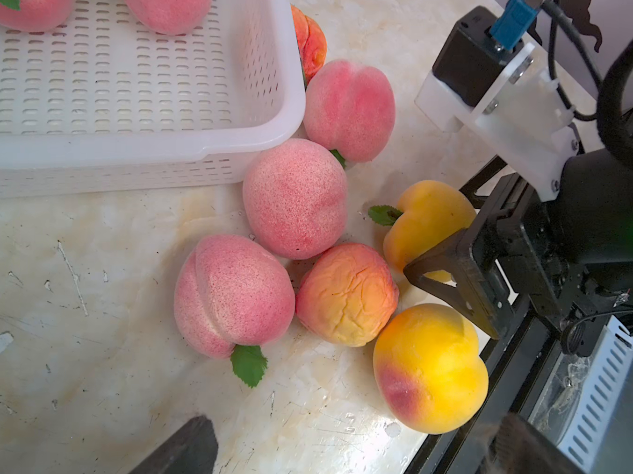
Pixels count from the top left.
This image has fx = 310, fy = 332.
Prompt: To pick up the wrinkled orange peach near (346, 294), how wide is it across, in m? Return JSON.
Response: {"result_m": 0.063}

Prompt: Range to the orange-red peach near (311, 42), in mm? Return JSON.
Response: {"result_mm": 280}

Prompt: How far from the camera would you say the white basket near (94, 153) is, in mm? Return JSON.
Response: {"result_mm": 152}

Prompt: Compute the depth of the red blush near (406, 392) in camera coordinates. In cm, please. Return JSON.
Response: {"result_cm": 20.3}

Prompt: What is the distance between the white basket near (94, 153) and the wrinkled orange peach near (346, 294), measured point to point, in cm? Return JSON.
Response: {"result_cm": 15.0}

